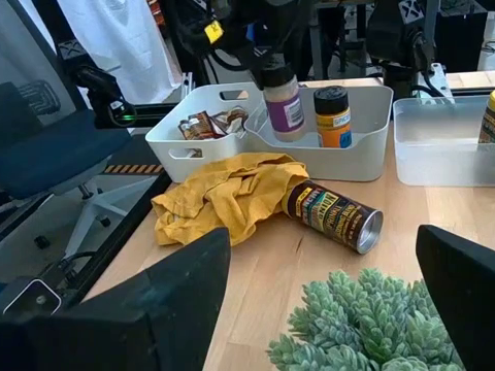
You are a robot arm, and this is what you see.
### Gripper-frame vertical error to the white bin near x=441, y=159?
Down: 2.2in

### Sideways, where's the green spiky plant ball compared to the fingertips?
Right: 1.1in

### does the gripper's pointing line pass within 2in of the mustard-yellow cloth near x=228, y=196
No

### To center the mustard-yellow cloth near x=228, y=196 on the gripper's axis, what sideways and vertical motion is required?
Left: 3.2in, then down: 3.5in

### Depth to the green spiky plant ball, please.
6.3in

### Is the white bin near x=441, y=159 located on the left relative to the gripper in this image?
No

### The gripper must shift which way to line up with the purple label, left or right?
Left

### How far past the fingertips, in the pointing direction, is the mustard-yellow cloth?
10.0in

